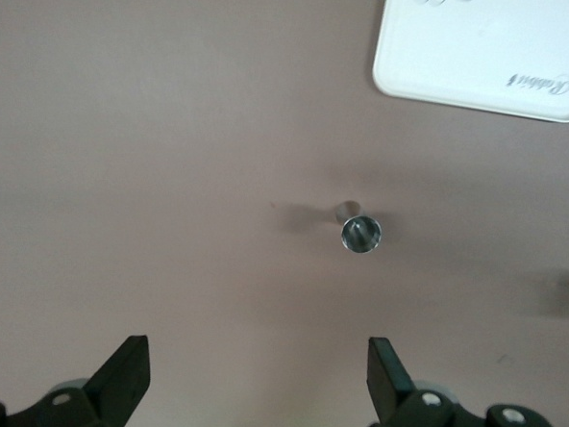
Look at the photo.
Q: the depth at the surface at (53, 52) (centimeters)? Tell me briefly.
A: The range from the camera to the surface at (53, 52) is 50.3 centimeters.
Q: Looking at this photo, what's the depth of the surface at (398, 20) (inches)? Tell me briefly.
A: The range from the camera to the surface at (398, 20) is 19.6 inches.
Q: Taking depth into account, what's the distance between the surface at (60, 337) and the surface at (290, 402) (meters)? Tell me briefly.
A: The surface at (60, 337) and the surface at (290, 402) are 0.400 meters apart.
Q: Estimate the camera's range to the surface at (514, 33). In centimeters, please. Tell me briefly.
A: The depth of the surface at (514, 33) is 50.2 centimeters.
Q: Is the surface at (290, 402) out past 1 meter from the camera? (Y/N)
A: N
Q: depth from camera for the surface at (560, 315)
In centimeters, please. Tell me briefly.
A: The surface at (560, 315) lies at roughly 60.0 centimeters from the camera.
